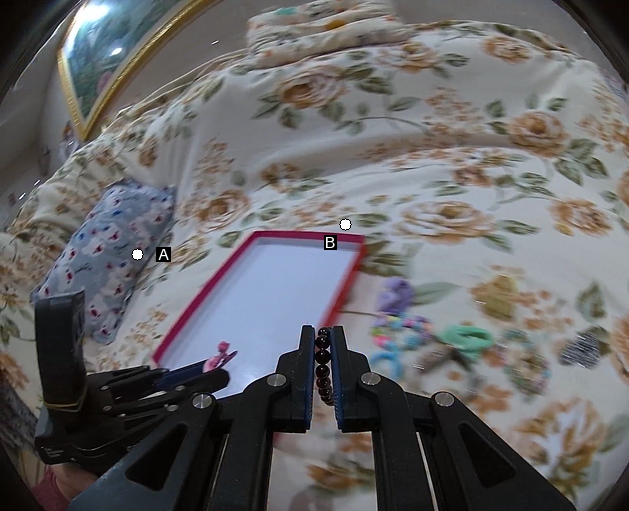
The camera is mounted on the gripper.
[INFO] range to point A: 53.8 cm
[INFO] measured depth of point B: 38.7 cm
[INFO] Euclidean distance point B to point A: 57.3 cm
